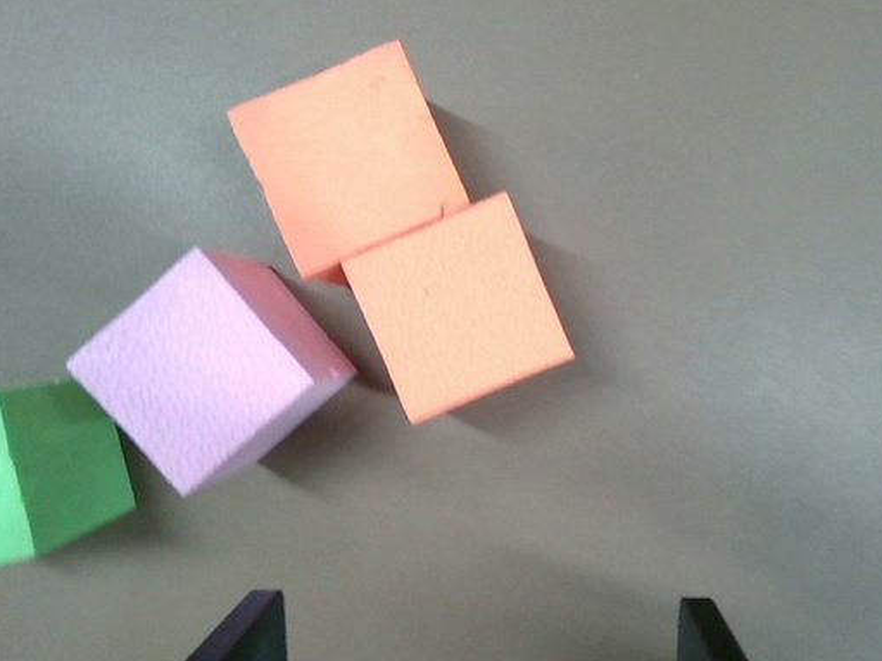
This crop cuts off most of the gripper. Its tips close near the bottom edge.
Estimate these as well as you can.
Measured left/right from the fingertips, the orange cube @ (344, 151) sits 4.9 centimeters left.
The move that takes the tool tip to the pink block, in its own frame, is 9.2 centimeters left, 6.2 centimeters up and 6.1 centimeters forward.
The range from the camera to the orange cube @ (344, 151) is 22.0 centimeters.
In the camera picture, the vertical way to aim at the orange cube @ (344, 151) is up.
